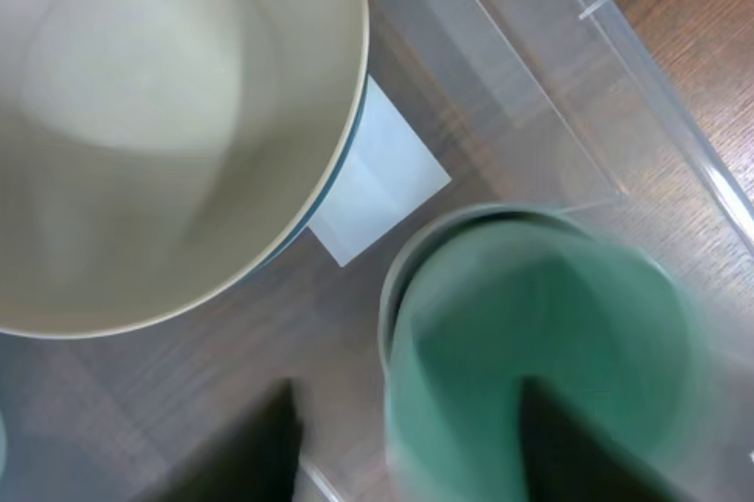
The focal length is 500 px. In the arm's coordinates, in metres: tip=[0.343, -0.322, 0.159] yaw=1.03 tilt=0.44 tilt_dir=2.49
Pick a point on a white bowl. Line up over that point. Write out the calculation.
White bowl: pixel (142, 71)
Going straight down, the gripper lands at: (396, 285)
Gap right in the picture ≈ -0.113 m
Gap up in the picture ≈ 0.099 m
Picture right, in the arm's axes = (cos(yaw), sin(yaw)) = (cos(1.03), sin(1.03)) = (0.515, 0.857)
Picture up, in the arm's axes = (-sin(yaw), cos(yaw)) = (-0.857, 0.515)
Move = gap right * picture right + gap up * picture up = -0.113 * (0.515, 0.857) + 0.099 * (-0.857, 0.515) = (-0.143, -0.046) m
Target = tip + move = (0.343, -0.322) + (-0.143, -0.046) = (0.200, -0.368) m
Length of the move = sqrt((-0.143)^2 + (-0.046)^2) = 0.150 m
Already lined up (within 0.02 m)? 0.150 >= 0.02, so no
